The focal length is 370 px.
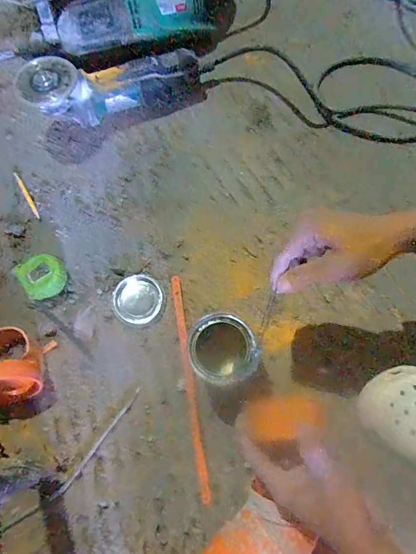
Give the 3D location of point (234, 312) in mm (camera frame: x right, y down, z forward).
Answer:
(39, 52, 548)

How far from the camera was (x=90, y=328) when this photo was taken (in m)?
0.556

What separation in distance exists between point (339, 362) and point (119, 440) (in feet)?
1.071

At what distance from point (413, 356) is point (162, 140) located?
52.0cm

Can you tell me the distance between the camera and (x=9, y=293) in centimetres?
56.9

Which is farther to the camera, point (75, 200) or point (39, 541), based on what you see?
point (75, 200)

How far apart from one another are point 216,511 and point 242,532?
0.264ft

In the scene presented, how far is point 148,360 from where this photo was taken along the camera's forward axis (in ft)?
1.773

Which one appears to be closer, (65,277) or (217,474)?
(217,474)

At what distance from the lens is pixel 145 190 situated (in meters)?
0.630

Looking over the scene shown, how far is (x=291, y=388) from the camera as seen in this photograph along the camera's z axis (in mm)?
522

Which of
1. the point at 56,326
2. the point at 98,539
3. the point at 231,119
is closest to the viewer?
the point at 98,539

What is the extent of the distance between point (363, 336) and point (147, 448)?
1.123 ft

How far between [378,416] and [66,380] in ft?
1.402

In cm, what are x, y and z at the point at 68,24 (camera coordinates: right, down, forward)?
(-23.8, -43.0, 63.2)

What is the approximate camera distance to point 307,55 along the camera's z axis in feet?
2.284

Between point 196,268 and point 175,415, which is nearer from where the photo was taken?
point 175,415

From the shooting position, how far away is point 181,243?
1.943ft

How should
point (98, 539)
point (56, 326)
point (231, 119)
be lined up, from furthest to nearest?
1. point (231, 119)
2. point (56, 326)
3. point (98, 539)

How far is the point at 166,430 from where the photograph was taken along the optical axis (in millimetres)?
516

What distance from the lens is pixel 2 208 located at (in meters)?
0.581

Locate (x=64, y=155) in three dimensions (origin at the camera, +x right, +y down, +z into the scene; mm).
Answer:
(-239, -203, 616)

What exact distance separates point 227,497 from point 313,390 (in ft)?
0.595
